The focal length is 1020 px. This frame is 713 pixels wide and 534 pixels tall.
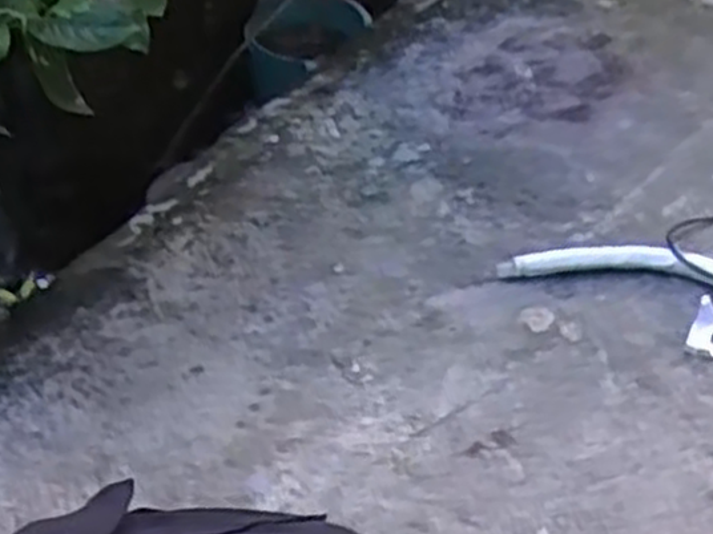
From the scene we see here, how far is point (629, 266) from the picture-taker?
123.7cm

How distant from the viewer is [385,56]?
1.64 m

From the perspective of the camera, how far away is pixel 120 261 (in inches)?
49.67

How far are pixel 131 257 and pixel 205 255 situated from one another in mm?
93

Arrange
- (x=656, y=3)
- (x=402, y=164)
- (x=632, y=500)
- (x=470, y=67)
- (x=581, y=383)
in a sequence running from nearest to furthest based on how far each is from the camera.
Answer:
(x=632, y=500) < (x=581, y=383) < (x=402, y=164) < (x=470, y=67) < (x=656, y=3)

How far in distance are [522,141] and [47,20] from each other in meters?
0.72

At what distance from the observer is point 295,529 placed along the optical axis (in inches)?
22.52

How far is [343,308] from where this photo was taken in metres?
1.20

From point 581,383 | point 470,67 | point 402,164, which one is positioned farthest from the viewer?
point 470,67

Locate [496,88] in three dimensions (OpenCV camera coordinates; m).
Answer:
(0.208, -0.267, 1.571)

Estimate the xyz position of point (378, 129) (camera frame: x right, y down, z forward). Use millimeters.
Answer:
(29, -195, 1474)

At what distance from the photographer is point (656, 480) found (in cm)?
101.2

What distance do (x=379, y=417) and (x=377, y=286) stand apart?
0.693 feet

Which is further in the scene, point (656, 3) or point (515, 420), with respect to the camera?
point (656, 3)

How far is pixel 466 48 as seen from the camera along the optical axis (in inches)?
65.42

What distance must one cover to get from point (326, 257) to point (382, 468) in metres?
0.33

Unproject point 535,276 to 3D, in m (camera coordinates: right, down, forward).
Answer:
(0.212, 0.013, 1.242)

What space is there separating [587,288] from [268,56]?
0.78 metres

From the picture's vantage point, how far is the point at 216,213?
132.2cm

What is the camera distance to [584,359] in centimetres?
114.5

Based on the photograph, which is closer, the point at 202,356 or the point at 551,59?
the point at 202,356

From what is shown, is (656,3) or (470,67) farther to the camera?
(656,3)

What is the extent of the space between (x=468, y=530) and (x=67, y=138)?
39.95 inches
